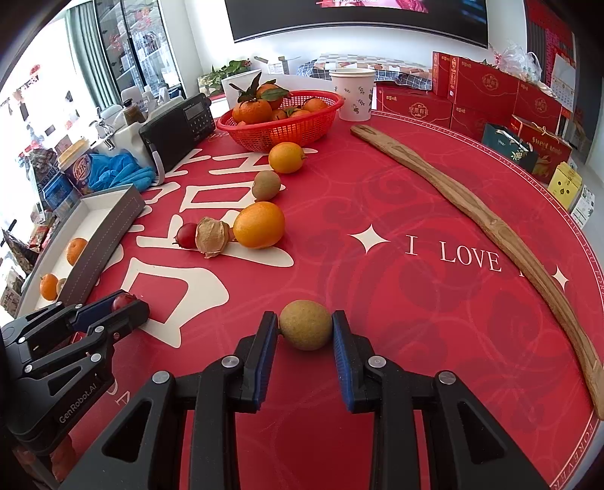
To fit around the large orange at <259, 227>, the fingers should spread 3.6 centimeters.
The segment joining the paper cup at <353, 84> and the long curved wooden stick at <495, 228> has a length of 26.6 centimeters.
Of the long curved wooden stick and the paper cup at <353, 84>, the one sitting further away is the paper cup.
Seen from the camera, the large orange at <259, 227> lies at a depth of 15.2 centimeters.
